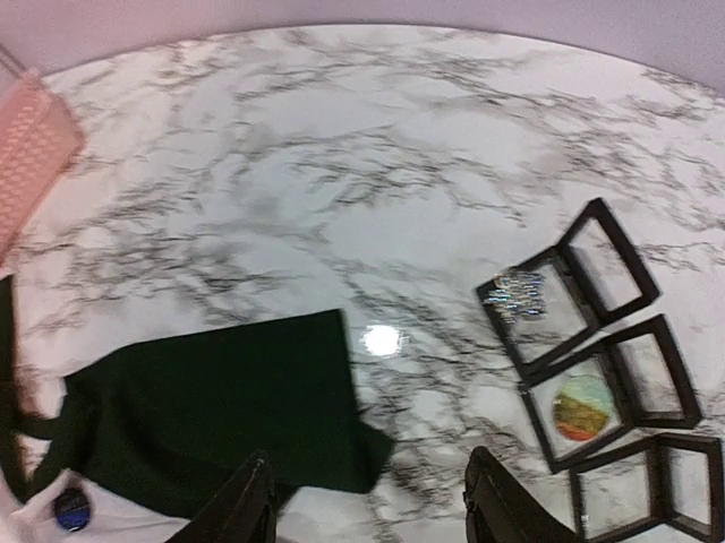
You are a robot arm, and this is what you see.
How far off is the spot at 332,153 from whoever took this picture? 31.9 centimeters.
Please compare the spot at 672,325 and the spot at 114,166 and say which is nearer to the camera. The spot at 672,325.
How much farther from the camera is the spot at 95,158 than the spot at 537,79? 7.5 centimeters.
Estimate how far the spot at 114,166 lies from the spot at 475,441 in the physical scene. 45.1 centimeters.
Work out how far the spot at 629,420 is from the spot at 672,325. 8.2 centimeters.
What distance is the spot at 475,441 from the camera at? 23.1 centimeters.
